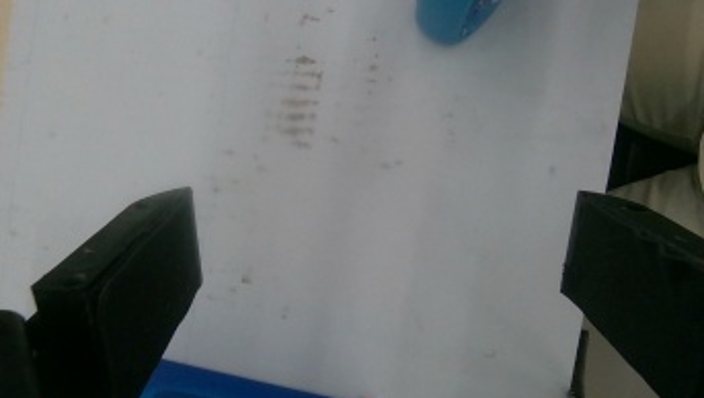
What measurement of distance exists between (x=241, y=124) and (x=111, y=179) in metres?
0.122

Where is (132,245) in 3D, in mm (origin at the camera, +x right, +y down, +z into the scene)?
(-36, 7, 71)

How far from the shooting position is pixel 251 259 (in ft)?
1.175

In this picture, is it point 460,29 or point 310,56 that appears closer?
point 460,29

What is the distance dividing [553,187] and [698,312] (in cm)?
29.1

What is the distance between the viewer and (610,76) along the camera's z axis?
0.329 meters

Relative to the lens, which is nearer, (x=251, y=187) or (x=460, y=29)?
(x=460, y=29)

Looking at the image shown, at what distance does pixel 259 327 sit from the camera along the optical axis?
14.17 inches

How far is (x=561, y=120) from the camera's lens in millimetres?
333

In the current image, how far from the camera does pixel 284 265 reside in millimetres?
356

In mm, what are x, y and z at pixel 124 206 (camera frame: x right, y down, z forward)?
(-192, 6, 368)

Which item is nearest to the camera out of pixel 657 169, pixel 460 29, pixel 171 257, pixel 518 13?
pixel 171 257

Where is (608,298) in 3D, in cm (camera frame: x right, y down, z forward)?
(4.7, 1.8, 8.3)

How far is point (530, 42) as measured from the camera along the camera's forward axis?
332mm

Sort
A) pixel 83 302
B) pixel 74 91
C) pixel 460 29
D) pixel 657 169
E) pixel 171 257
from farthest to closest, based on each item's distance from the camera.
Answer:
pixel 657 169 → pixel 74 91 → pixel 460 29 → pixel 171 257 → pixel 83 302

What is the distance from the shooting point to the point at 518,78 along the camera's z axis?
0.334 meters

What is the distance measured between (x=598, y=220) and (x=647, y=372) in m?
0.026

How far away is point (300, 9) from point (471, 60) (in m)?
0.139

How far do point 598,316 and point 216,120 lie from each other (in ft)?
1.063

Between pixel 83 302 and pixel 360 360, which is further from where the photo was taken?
pixel 360 360

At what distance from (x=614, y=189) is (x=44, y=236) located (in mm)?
595

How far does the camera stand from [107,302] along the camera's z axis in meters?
0.063

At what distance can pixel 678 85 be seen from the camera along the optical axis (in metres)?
0.454
